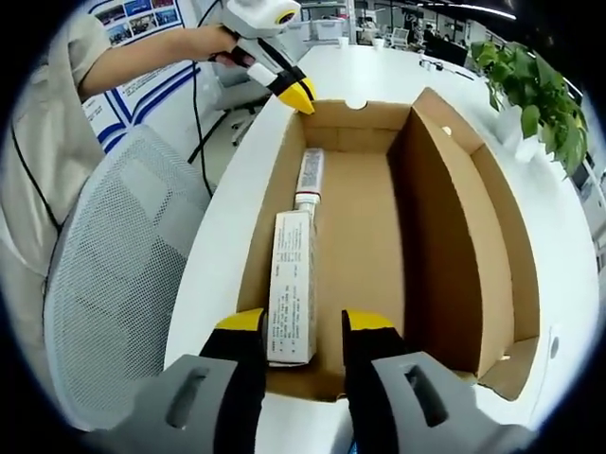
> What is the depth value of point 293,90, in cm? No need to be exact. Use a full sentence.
Looking through the camera, point 293,90 is about 19 cm away.
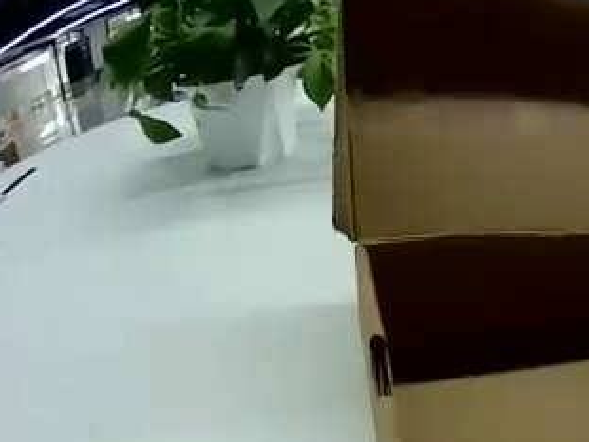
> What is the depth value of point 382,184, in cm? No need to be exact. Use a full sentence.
Looking through the camera, point 382,184 is about 21 cm away.
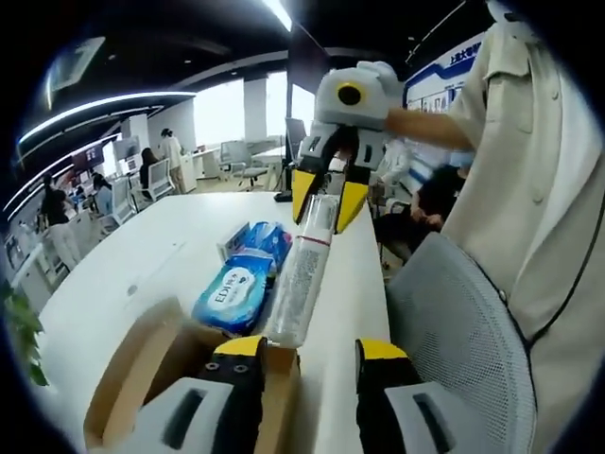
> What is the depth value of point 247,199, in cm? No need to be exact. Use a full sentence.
Looking through the camera, point 247,199 is about 83 cm away.
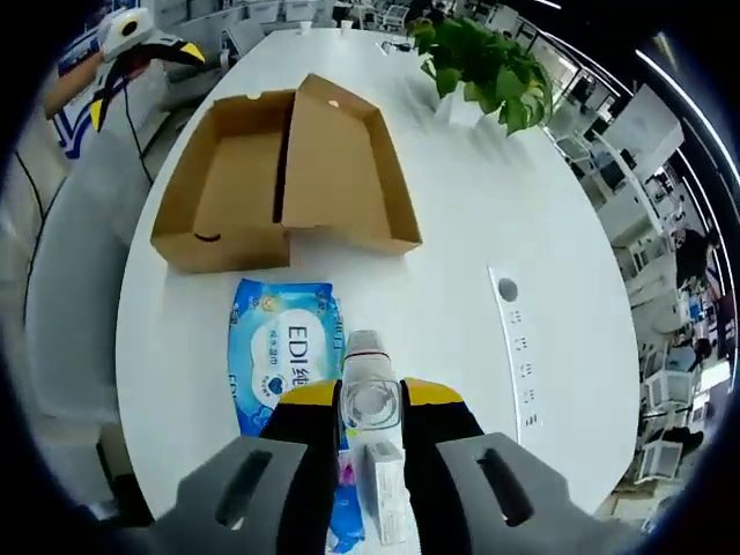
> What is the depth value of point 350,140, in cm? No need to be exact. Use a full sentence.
Looking through the camera, point 350,140 is about 34 cm away.
